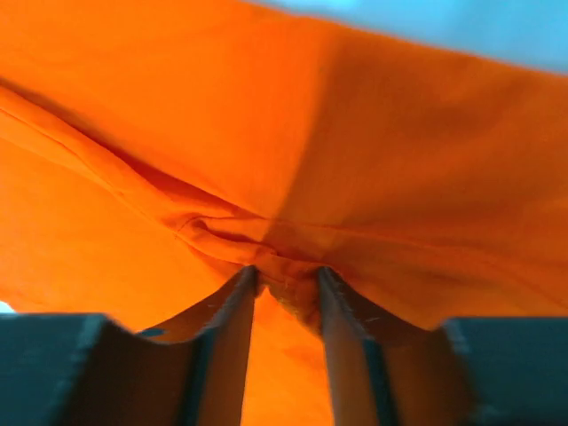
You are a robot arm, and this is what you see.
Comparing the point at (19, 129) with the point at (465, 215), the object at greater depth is the point at (19, 129).
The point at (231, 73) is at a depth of 11.9 centimetres.
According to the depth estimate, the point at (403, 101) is 10.5 centimetres from the camera.
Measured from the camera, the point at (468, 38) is 9.6 centimetres away.
